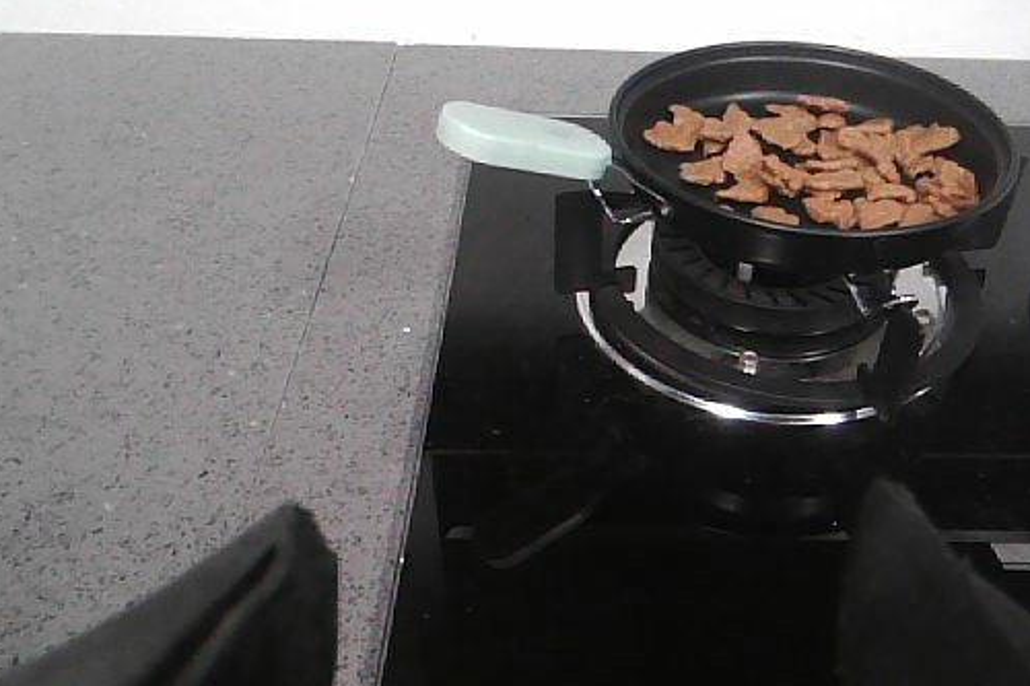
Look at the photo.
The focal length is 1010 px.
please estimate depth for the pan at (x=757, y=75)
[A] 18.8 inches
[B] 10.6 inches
[A] 18.8 inches

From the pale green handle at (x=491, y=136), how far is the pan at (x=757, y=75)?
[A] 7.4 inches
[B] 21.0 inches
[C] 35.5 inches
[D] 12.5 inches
[A] 7.4 inches

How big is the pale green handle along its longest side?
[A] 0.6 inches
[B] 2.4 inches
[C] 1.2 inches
[B] 2.4 inches

